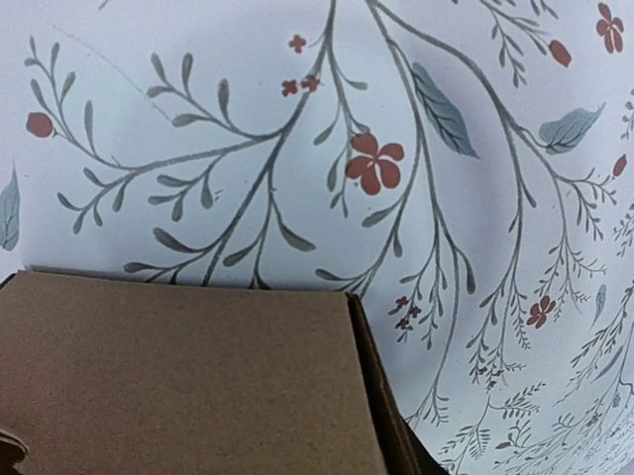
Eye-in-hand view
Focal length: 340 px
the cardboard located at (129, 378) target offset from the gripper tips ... left: 41 mm / up: 36 mm / back: 22 mm
